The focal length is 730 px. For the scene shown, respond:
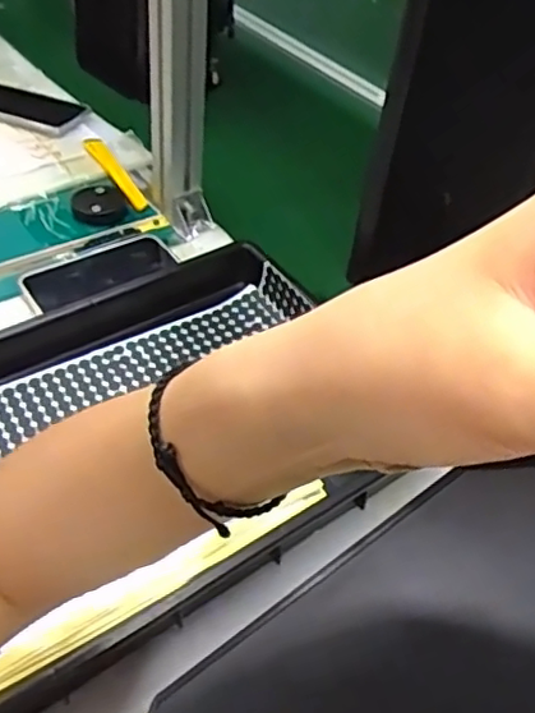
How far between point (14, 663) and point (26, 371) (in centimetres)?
25.2

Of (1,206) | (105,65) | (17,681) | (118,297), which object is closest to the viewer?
(17,681)

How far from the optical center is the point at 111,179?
2.774 feet

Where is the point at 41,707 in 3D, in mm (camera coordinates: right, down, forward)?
(-133, 206, 430)

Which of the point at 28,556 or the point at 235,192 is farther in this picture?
the point at 235,192

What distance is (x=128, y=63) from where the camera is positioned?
3.336 ft

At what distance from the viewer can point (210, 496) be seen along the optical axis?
22.9 centimetres

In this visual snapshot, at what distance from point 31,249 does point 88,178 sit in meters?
0.140

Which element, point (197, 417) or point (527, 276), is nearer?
point (527, 276)

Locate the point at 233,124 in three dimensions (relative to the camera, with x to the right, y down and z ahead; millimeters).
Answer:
(-53, -357, 1117)

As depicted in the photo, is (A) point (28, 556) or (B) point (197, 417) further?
(A) point (28, 556)

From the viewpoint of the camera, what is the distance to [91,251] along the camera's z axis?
2.518ft

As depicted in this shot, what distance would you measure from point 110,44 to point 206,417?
3.046 ft

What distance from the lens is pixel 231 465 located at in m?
0.213

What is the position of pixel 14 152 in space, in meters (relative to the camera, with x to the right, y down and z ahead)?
(-0.311, -0.251, 0.897)

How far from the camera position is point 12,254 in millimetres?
766

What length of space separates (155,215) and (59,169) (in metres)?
0.152

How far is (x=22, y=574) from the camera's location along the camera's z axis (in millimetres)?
302

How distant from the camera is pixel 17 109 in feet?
3.162

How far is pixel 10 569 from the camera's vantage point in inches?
11.89

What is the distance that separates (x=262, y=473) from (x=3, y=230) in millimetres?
663

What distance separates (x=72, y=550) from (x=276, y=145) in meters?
0.960

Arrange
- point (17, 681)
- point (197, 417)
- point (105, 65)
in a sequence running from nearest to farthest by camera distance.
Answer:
point (197, 417), point (17, 681), point (105, 65)
